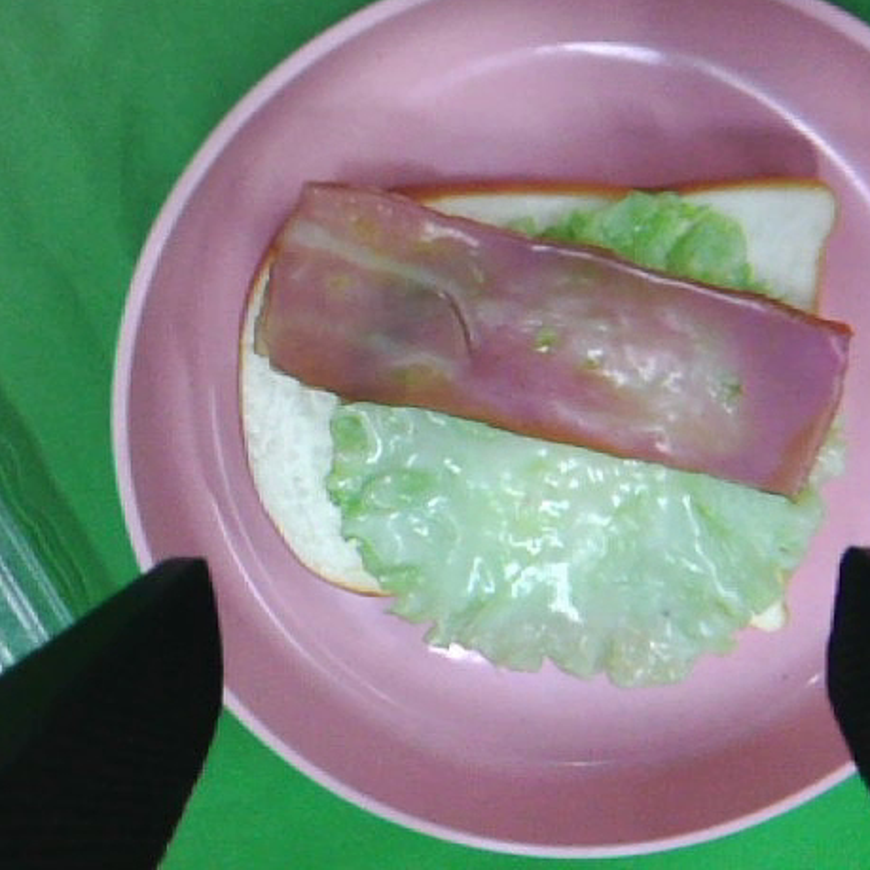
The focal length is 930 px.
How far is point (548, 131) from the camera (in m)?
0.212
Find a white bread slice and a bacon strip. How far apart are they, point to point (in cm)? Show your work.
White bread slice: pixel (785, 215), depth: about 20.5 cm
Bacon strip: pixel (402, 302), depth: about 19.9 cm
Offset in the image plane: about 8.5 cm
Depth offset = 20.5 - 19.9 = 0.6 cm
Total distance = sqrt(offset in the image plane^2 + depth offset^2) = sqrt(8.5^2 + 0.6^2) = 8.5 cm
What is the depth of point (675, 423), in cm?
20.8
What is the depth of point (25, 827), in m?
0.075
